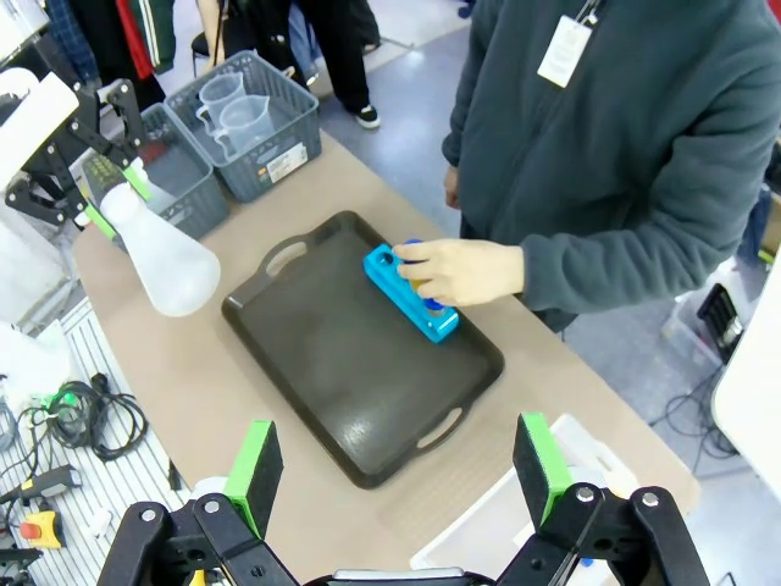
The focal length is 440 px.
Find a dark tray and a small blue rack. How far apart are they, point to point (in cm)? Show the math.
Dark tray: pixel (359, 372), depth ≈ 66.7 cm
Small blue rack: pixel (381, 263), depth ≈ 69.8 cm
Gap across the image ≈ 17.2 cm
Depth gap = 69.8 - 66.7 = 3.1 cm
Distance = sqrt(gap across the image^2 + depth gap^2) = sqrt(17.2^2 + 3.1^2) = 17.5 cm
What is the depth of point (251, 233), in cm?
78.8
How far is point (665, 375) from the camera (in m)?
1.51
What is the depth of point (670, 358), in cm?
153.7
